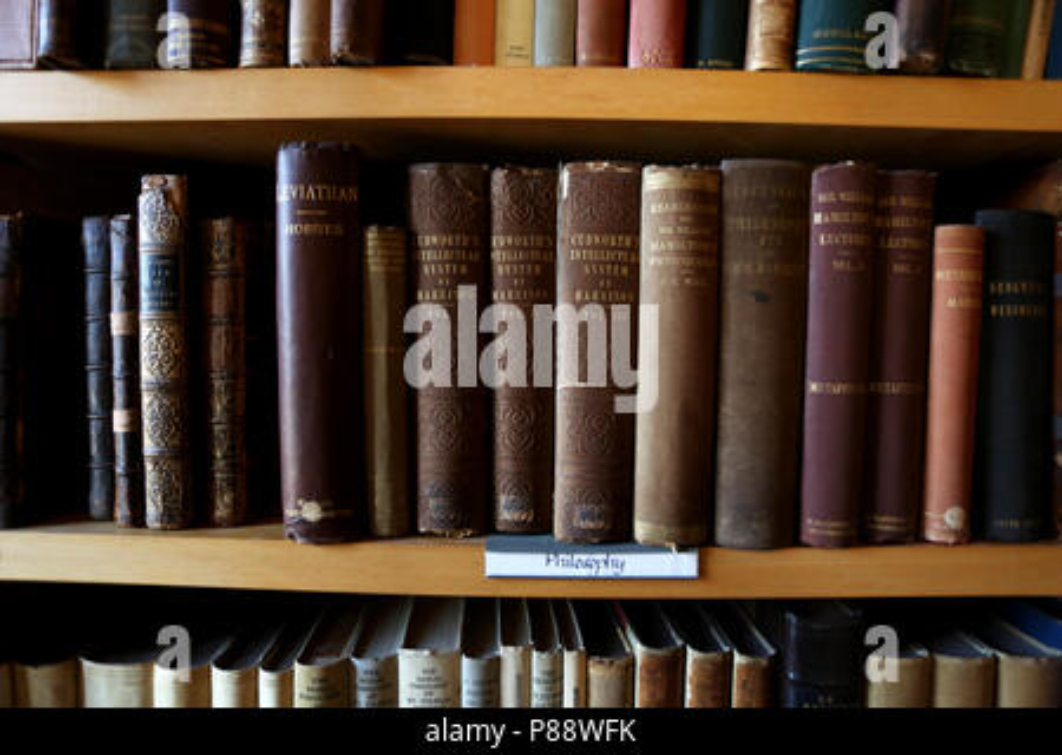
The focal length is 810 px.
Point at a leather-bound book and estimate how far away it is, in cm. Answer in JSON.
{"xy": [319, 338], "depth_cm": 47.2}
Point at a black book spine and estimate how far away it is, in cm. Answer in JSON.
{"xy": [97, 366], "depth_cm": 50.9}
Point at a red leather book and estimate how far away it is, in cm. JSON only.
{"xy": [838, 352], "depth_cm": 47.2}
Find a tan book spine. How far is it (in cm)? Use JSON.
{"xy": [673, 345], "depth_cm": 47.4}
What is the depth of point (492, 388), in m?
0.494
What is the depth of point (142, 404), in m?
0.494
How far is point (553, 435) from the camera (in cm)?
49.7
